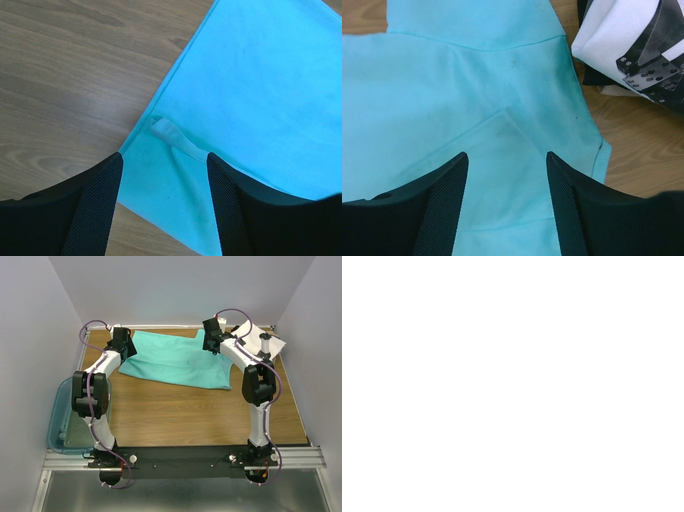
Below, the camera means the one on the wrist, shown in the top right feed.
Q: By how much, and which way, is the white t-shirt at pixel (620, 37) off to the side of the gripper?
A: Right 76 millimeters.
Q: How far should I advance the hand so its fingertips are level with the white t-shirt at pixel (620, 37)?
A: 53 millimeters.
